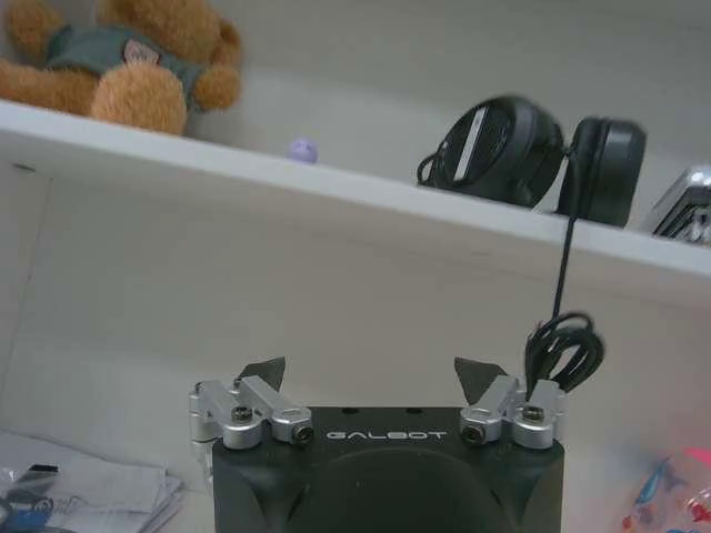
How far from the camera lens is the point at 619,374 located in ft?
1.69

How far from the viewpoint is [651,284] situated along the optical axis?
1.224 feet

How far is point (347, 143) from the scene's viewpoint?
0.52 m

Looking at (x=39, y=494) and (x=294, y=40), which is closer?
(x=39, y=494)

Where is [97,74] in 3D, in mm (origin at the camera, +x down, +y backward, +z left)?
(-175, -386, 227)

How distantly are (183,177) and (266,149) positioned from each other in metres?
0.22

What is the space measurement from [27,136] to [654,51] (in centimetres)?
66.0

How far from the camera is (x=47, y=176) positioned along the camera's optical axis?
50.7 cm

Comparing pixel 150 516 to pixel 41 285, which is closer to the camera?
pixel 150 516

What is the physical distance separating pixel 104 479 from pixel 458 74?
60.3 centimetres

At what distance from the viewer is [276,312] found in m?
0.51

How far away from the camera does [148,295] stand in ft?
1.69

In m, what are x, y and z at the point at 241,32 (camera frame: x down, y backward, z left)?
(-0.287, -0.522, 0.131)

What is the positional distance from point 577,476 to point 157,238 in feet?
1.88

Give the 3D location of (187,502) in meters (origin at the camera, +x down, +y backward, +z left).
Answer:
(0.259, -0.480, 0.181)

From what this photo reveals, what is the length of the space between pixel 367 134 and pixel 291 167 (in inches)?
10.67

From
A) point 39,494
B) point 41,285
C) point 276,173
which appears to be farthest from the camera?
point 41,285

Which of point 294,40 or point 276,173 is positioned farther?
point 294,40

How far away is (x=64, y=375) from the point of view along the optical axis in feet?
1.67

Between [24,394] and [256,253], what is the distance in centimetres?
31.9

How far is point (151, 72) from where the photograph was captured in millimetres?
323

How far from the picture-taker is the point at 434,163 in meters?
0.37

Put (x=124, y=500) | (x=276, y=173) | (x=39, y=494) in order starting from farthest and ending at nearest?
(x=124, y=500), (x=39, y=494), (x=276, y=173)
